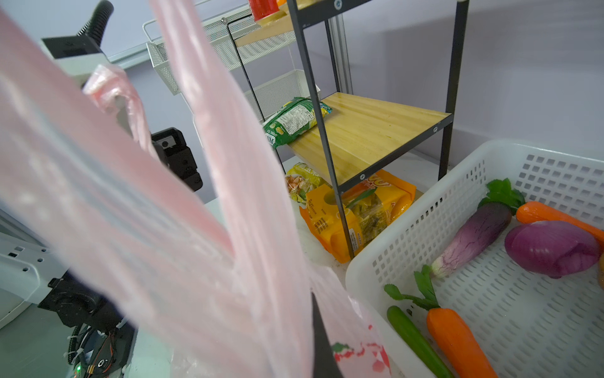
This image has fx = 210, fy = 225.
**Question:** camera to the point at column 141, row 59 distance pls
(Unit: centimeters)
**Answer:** approx. 49.9 cm

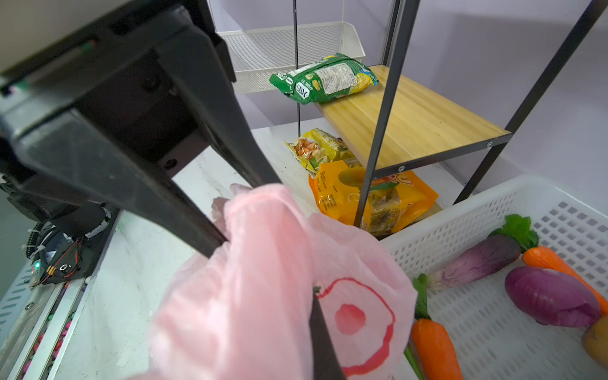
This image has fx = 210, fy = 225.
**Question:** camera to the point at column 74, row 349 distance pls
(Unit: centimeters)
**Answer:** approx. 28.1 cm

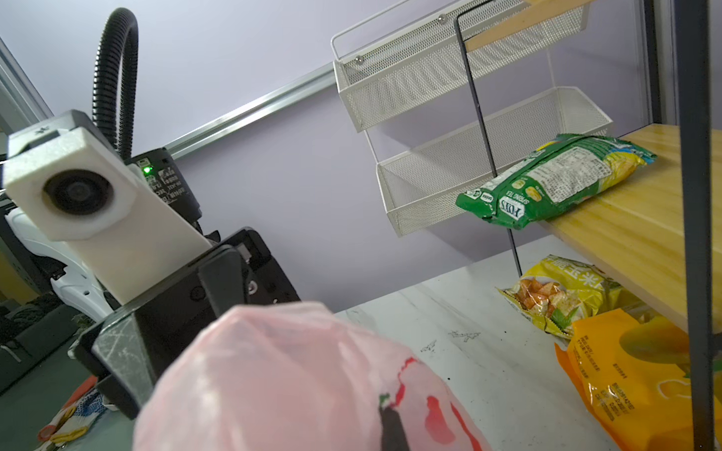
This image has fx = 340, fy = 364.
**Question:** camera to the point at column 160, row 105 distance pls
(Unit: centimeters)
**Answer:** approx. 63.6 cm

